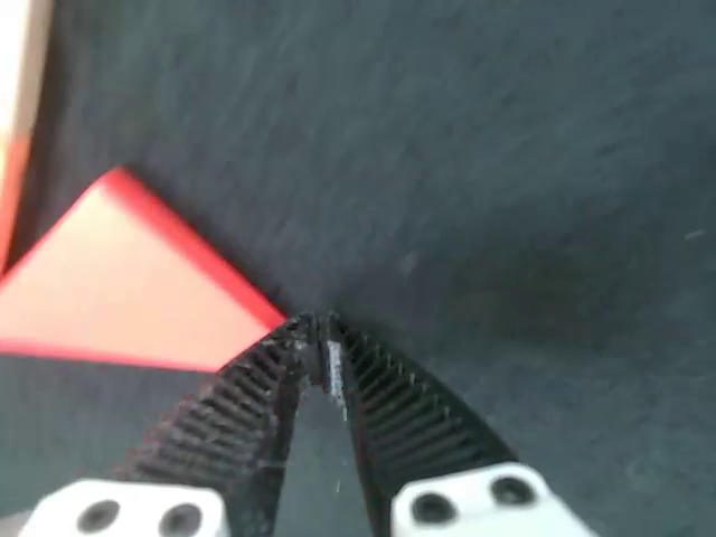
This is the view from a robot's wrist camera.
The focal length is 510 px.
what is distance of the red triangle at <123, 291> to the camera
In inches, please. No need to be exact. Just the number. 5
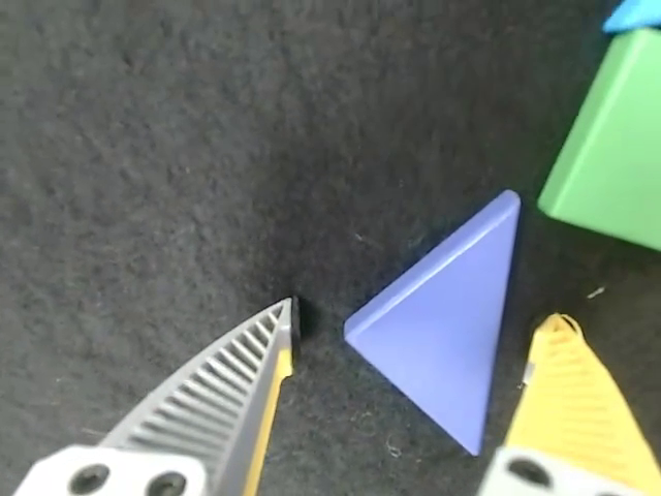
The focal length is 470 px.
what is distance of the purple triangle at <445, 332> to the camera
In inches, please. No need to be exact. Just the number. 4
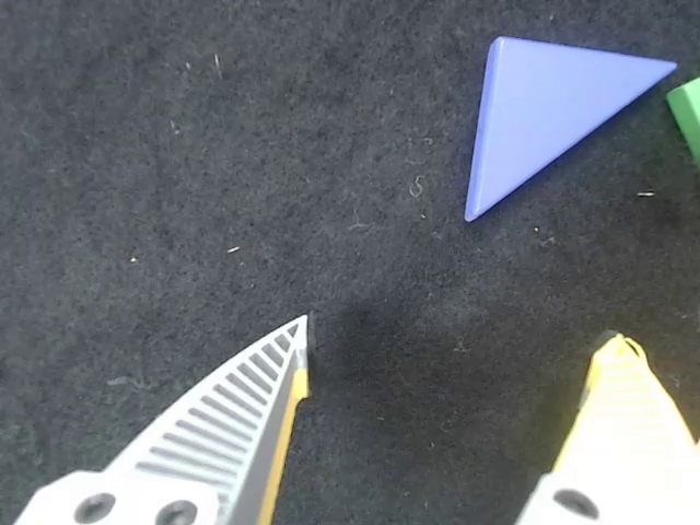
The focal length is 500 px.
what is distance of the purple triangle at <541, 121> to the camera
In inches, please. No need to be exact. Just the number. 5
